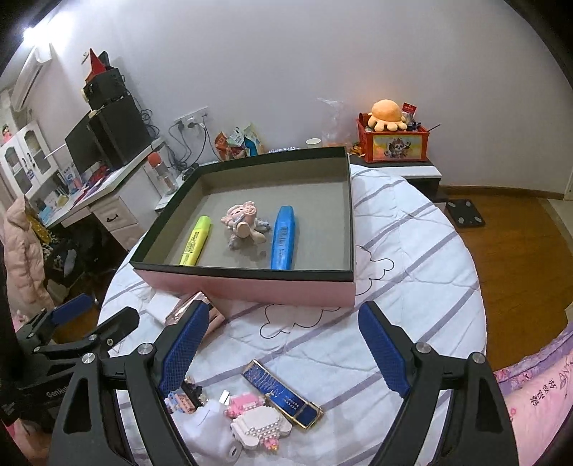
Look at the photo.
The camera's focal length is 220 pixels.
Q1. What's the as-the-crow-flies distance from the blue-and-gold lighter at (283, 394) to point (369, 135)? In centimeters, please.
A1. about 99.7 cm

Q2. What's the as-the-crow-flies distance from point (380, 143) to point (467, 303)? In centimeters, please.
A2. about 90.3 cm

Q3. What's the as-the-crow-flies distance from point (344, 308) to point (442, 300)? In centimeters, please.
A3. about 10.6 cm

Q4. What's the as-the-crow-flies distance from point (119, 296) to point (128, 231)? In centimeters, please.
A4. about 93.4 cm

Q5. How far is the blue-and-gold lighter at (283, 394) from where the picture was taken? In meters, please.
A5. about 0.153 m

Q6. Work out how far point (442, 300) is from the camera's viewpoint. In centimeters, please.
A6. about 17.7 cm

